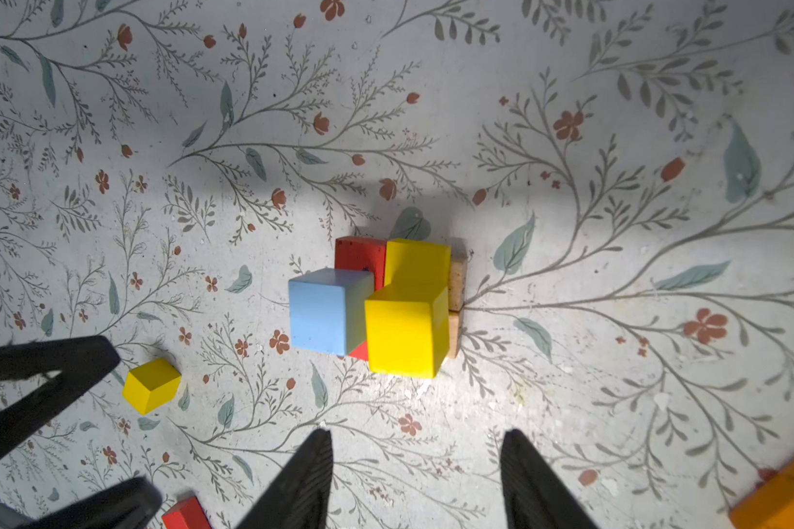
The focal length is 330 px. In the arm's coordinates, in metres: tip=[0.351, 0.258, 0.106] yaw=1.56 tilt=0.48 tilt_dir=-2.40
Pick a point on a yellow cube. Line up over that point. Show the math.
Yellow cube: at (403, 330)
Where the gripper would land: (471, 335)
Gap right in the picture ≈ -0.017 m
Gap up in the picture ≈ 0.020 m
Picture right, in the arm's axes = (cos(yaw), sin(yaw)) = (cos(1.56), sin(1.56)) = (0.011, 1.000)
Picture up, in the arm's axes = (-sin(yaw), cos(yaw)) = (-1.000, 0.011)
Move = gap right · picture right + gap up · picture up = -0.017 · (0.011, 1.000) + 0.020 · (-1.000, 0.011) = (-0.020, -0.017) m
New position = tip + move = (0.351, 0.258) + (-0.020, -0.017) = (0.331, 0.241) m
Length of the move = √((-0.020)² + (-0.017)²) = 0.026 m
Lined up already (within 0.02 m)? 0.026 ≥ 0.02, so no
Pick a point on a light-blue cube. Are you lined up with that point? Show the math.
Light-blue cube: at (323, 310)
Where the gripper would land: (471, 335)
Gap right in the picture ≈ -0.054 m
Gap up in the picture ≈ 0.024 m
Picture right, in the arm's axes = (cos(yaw), sin(yaw)) = (cos(1.56), sin(1.56)) = (0.011, 1.000)
Picture up, in the arm's axes = (-sin(yaw), cos(yaw)) = (-1.000, 0.011)
Move = gap right · picture right + gap up · picture up = -0.054 · (0.011, 1.000) + 0.024 · (-1.000, 0.011) = (-0.025, -0.054) m
New position = tip + move = (0.351, 0.258) + (-0.025, -0.054) = (0.326, 0.204) m
Length of the move = √((-0.025)² + (-0.054)²) = 0.060 m
Lined up (within 0.02 m)? 0.060 ≥ 0.02, so no
